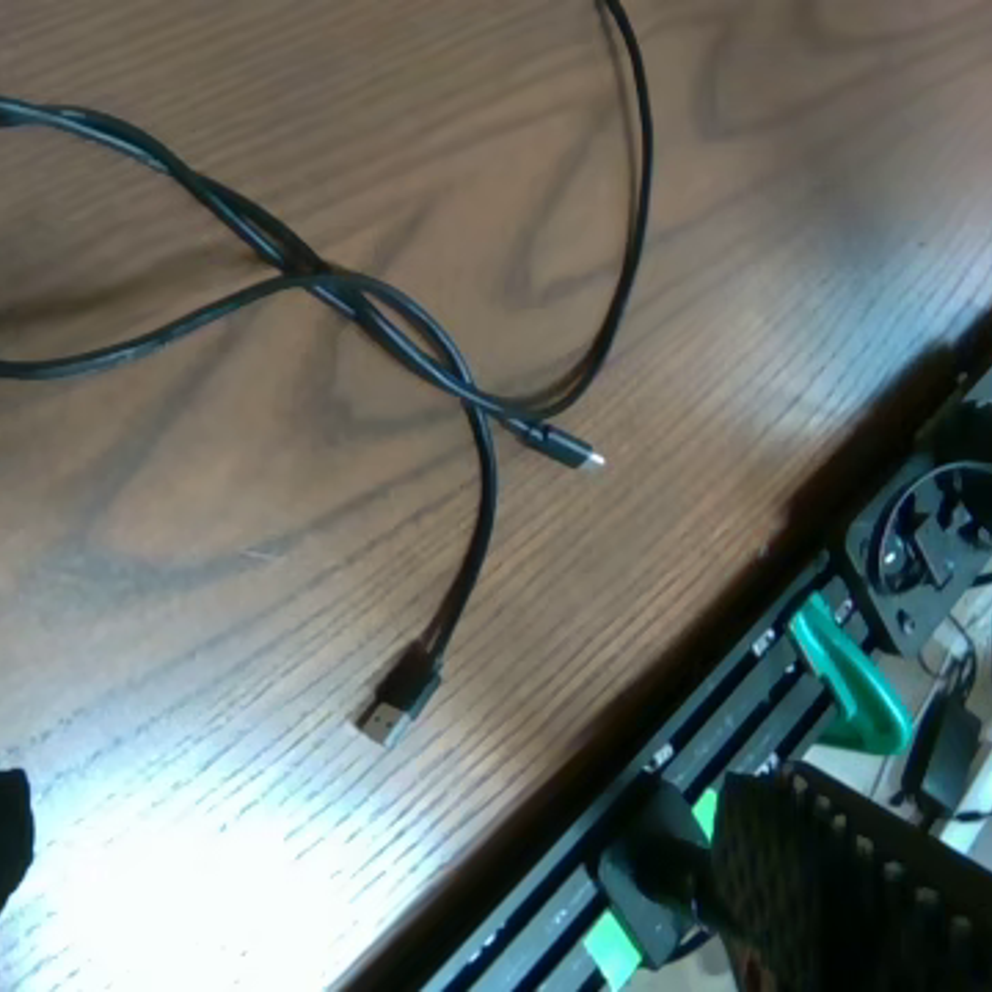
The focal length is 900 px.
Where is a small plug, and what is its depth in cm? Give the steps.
Location: (406, 690)
Opposite edges: (369, 737), (429, 658)
Size in the image = √((429 - 369)² + (737 - 658)²) = 99 px
True size ≈ 3.4 cm
Distance = focal length · true size / size in the image = 900 · 3.4 / 99 = 30.9 cm
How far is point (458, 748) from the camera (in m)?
0.316
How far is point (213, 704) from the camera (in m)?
0.280
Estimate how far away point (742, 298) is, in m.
0.401
